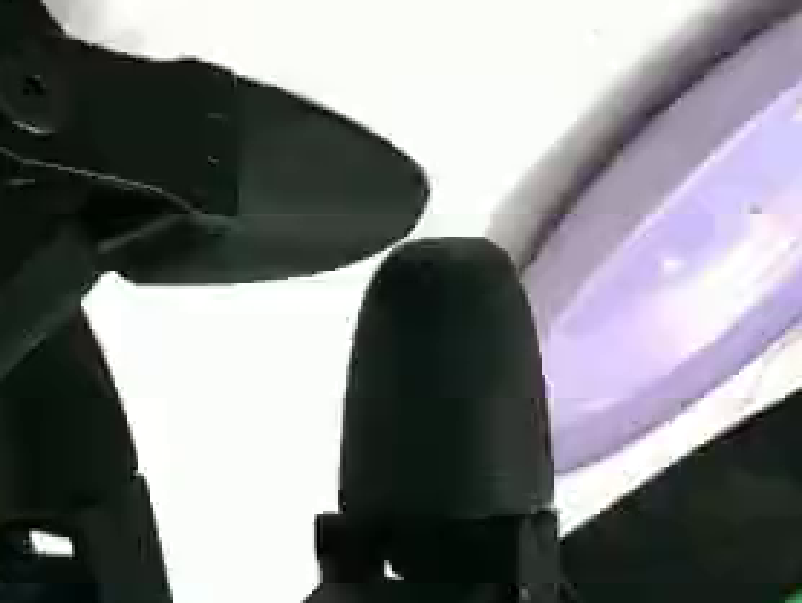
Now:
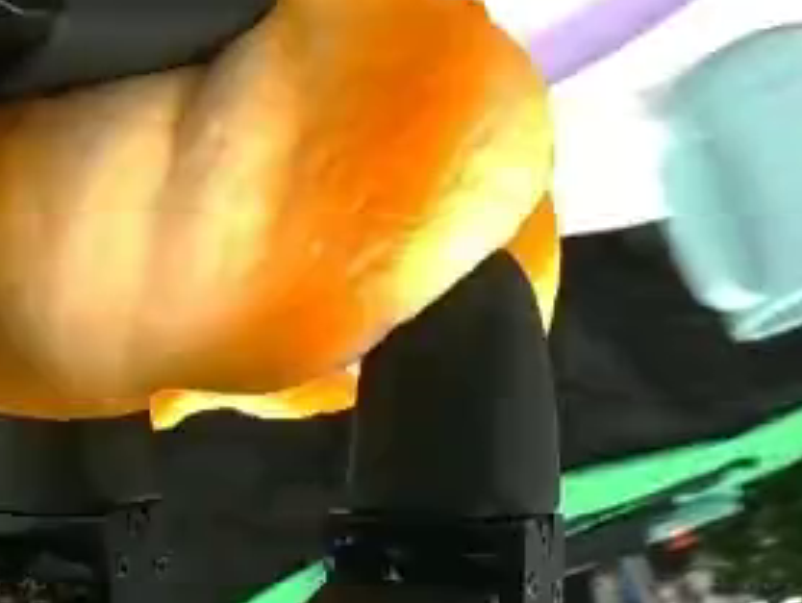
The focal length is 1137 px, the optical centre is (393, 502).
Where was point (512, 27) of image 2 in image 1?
[747, 300]
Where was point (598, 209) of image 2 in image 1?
[783, 382]
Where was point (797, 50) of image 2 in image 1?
out of view
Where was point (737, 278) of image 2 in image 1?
out of view
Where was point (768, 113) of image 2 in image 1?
out of view
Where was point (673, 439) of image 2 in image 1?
out of view
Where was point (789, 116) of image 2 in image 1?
out of view
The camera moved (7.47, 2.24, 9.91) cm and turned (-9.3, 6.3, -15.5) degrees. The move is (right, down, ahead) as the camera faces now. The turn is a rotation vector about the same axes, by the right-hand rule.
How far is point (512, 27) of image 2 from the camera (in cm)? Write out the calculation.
In image 1: (747, 300)
Lens distortion: small
Without the rotation = (747, 300) rotated by (9.3, -6.3, 15.5) degrees = (691, 202)
Parallax in x = 691 - 512 = 179 px
Pixels from centre = 691 - 393 = 298 px
Depth = (focal length * move right - pixels from centre * move ahead) / parallax = (1137 * 7.47 - 298 * 9.91) / 179 = (8493.39 - 2953.18) / 179 = 5540.21 / 179 = 31.0 cm
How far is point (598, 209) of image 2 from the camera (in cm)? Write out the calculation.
In image 1: (783, 382)
Lens distortion: small
Without the rotation = (783, 382) rotated by (9.3, -6.3, 15.5) degrees = (698, 292)
Parallax in x = 698 - 598 = 100 px
Pixels from centre = 698 - 393 = 305 px
Depth = (focal length * move right - pixels from centre * move ahead) / parallax = (1137 * 7.47 - 305 * 9.91) / 100 = (8493.39 - 3022.55) / 100 = 5470.84 / 100 = 54.7 cm
